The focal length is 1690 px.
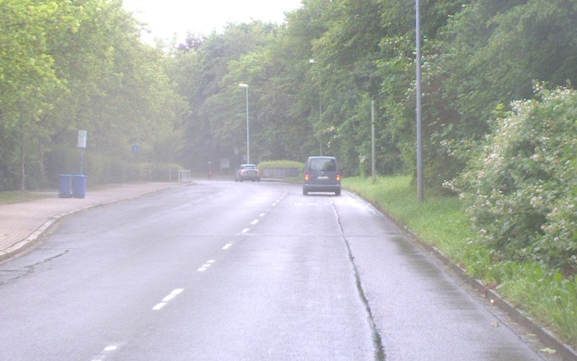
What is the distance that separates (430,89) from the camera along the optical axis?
157 ft

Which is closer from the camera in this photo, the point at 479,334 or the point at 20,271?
the point at 479,334

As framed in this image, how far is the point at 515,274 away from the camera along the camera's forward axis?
18949 mm

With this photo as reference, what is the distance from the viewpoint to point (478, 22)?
4223 centimetres

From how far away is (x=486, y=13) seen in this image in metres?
42.2

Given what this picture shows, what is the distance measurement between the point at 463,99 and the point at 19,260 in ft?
75.4

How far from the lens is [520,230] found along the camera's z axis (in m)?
22.7

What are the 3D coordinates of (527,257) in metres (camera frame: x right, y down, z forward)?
(2.97, 0.95, 20.92)

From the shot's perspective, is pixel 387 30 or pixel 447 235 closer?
pixel 447 235

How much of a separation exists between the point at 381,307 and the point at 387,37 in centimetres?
3845

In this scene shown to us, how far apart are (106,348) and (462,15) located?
39.3m

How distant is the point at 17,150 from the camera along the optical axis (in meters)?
78.0

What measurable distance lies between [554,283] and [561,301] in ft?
3.44

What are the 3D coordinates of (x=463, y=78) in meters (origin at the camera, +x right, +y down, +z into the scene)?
(4.78, -2.76, 45.86)

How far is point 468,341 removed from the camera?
14.3 meters

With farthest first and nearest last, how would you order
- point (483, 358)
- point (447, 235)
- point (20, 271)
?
1. point (447, 235)
2. point (20, 271)
3. point (483, 358)

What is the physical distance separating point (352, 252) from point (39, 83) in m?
23.0

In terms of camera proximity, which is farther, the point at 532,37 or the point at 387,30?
the point at 387,30

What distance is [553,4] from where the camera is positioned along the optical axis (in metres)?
35.7

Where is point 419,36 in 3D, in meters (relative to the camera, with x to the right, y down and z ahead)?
(4.03, -4.39, 51.61)

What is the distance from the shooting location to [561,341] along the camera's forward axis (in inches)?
541

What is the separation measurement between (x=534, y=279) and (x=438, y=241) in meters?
11.6

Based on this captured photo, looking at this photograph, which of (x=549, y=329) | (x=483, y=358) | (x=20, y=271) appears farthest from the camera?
(x=20, y=271)
